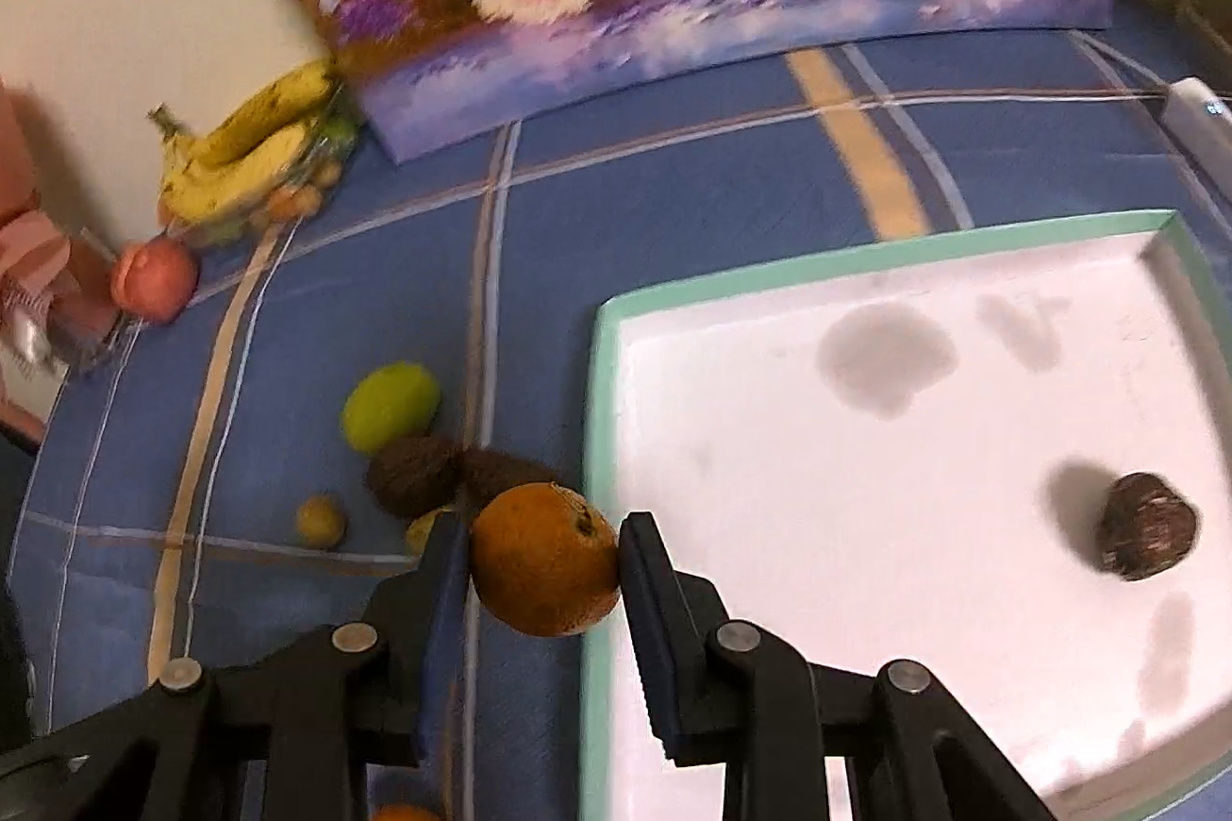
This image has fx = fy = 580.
1. Poking the green fruit near (x=396, y=402) so it moves toward the image's vertical centre line: right or left side?
a: right
b: left
b
2. Should someone behind the camera, looking the same way, grab the green fruit near (x=396, y=402) with their left or right hand if they want to reach across their body?
a: left
b: right
b
3. Which half of the photo, right or left, would you crop off to keep the part of the white tray near (x=883, y=445)?
a: left
b: right
a
4. In a depth map coloured red for near and blue for far, would the green fruit near (x=396, y=402) be redder than the orange near (x=542, y=551)?
a: no
b: yes
a
